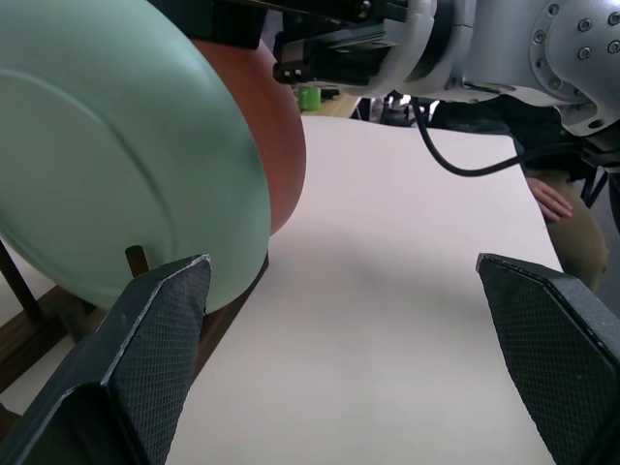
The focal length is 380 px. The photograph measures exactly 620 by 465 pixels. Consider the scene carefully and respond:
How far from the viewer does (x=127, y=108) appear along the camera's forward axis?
13.2 centimetres

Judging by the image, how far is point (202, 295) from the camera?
9.3cm

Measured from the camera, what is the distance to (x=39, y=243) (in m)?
0.22

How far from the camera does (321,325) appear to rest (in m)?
0.26

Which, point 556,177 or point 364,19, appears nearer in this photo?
point 364,19

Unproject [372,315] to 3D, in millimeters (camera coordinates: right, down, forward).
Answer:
(44, 57, 267)

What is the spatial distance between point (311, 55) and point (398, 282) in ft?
0.62

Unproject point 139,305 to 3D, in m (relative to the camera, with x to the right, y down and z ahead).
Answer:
(-0.030, 0.013, 0.067)

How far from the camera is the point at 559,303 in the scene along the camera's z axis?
0.227 ft

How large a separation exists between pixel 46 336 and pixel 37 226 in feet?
0.26

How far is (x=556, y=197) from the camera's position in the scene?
81.1 centimetres

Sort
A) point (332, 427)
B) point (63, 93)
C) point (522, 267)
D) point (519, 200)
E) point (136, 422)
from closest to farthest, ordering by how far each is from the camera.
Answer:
point (136, 422) → point (522, 267) → point (63, 93) → point (332, 427) → point (519, 200)

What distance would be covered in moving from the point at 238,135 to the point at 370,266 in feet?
0.62

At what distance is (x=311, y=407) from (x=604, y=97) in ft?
0.71

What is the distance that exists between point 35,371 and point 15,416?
0.03 metres

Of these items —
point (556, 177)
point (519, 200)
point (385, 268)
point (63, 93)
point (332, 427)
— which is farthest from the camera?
point (556, 177)

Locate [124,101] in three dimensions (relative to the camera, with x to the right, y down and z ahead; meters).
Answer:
(-0.064, -0.046, 0.131)

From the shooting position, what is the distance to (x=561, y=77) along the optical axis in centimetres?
18.0

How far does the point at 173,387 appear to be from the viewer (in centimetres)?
7.3

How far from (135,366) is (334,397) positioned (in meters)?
0.17

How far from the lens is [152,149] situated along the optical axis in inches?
5.43

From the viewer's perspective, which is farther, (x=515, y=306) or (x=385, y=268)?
(x=385, y=268)

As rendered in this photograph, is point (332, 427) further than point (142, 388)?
Yes
